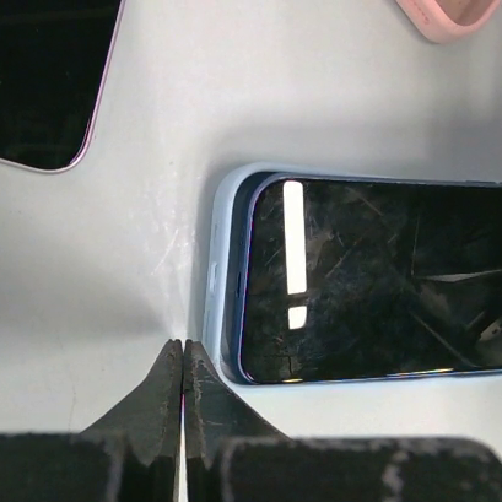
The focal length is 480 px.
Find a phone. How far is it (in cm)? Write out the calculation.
Location: (372, 279)
Opposite edges: (402, 182), (402, 376)
Size in the image = 376 − 182 = 194 px
Actual size ≈ 7.1 cm
Depth = focal length × actual size / size in the image = 480 × 7.1 / 194 = 17.6 cm
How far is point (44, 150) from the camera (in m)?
0.131
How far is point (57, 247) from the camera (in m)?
0.143
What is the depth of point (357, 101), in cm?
16.6
